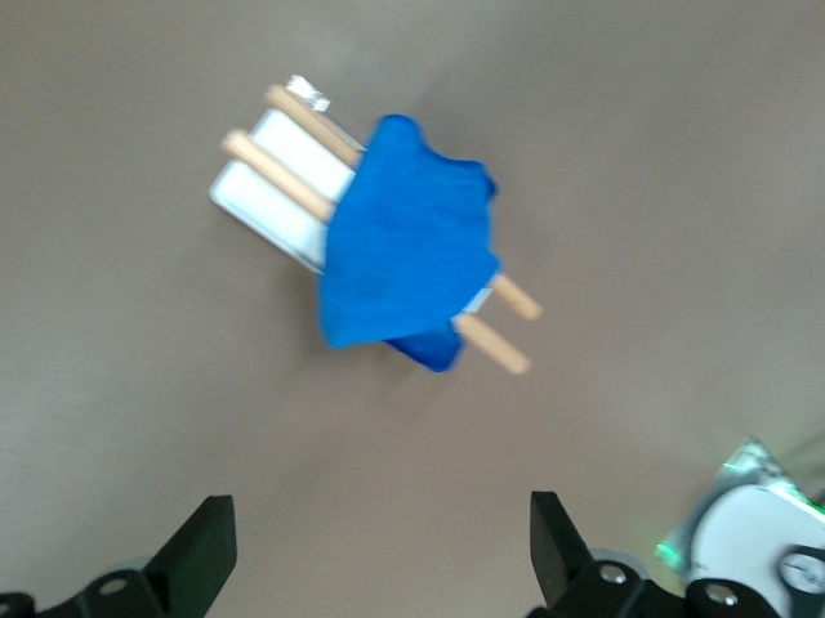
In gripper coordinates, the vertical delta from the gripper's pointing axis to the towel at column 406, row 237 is 96 mm up.
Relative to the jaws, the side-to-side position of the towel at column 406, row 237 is 4 mm to the right.
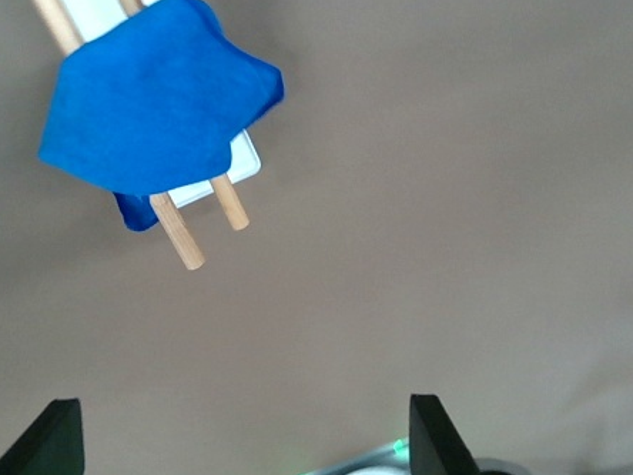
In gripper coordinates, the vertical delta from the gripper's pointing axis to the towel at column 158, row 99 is 108 mm up.
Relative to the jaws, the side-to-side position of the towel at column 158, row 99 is 70 mm to the left.
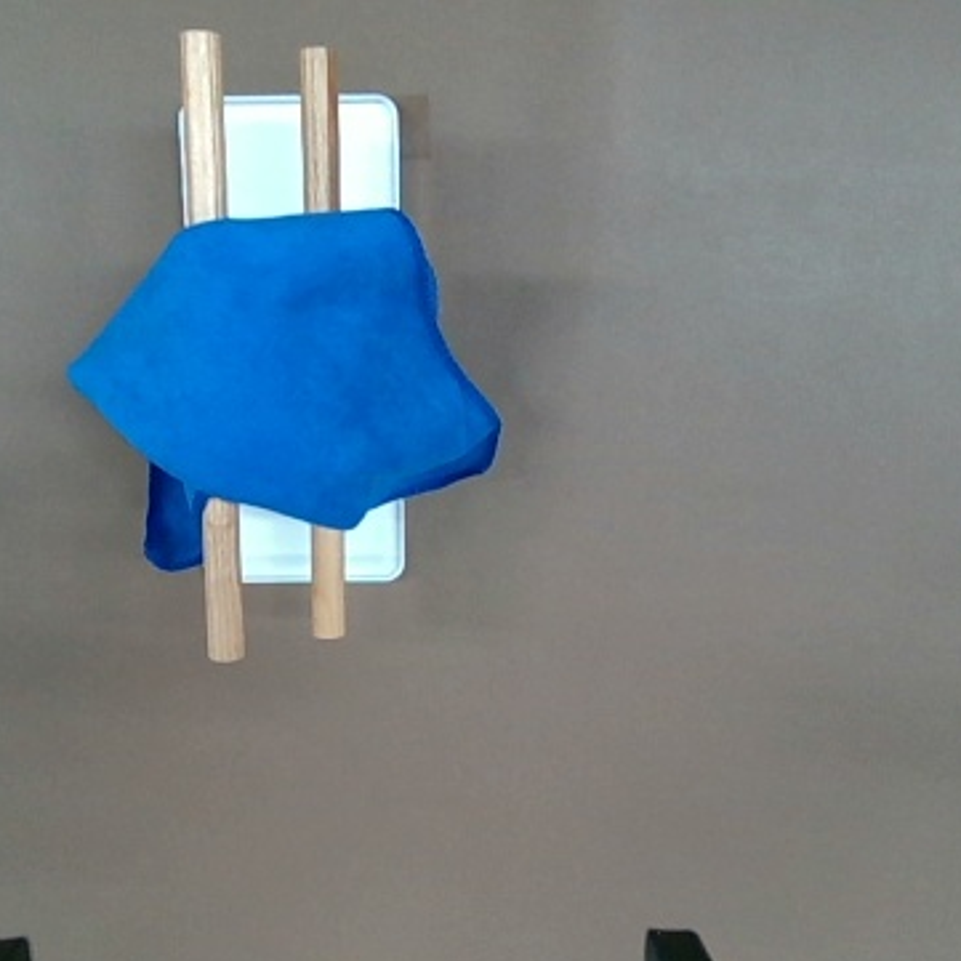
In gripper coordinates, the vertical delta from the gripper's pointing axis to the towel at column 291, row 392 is 107 mm up.
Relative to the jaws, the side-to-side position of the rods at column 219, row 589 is 67 mm to the left.
